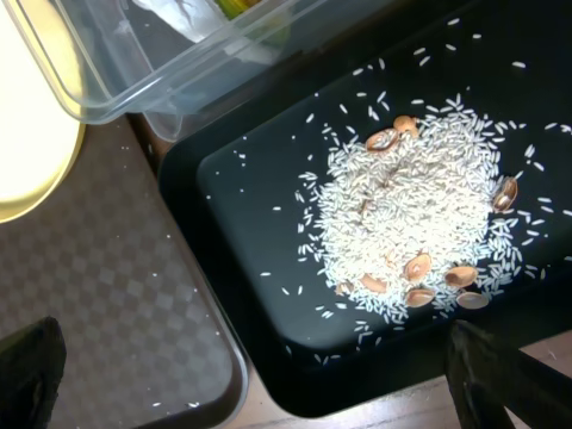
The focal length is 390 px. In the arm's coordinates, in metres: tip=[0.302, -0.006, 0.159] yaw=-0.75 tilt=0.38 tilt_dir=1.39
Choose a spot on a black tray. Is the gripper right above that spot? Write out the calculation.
Black tray: at (243, 238)
Spot straight below the gripper: (304, 238)
Error right in the image ≈ -0.041 m
Error up in the image ≈ -0.003 m
Image right, in the arm's axes = (cos(yaw), sin(yaw)) = (cos(-0.75), sin(-0.75)) = (0.732, -0.682)
Image up, in the arm's axes = (-sin(yaw), cos(yaw)) = (0.682, 0.732)
Move = error right × image right + error up × image up = -0.041 × (0.732, -0.682) + (-0.003) × (0.682, 0.732) = (-0.032, 0.026) m
Target = tip + move = (0.302, -0.006) + (-0.032, 0.026) = (0.270, 0.020) m
Distance to move = √((-0.032)² + 0.026²) = 0.041 m
Lined up (within 0.02 m)? 0.041 ≥ 0.02, so no
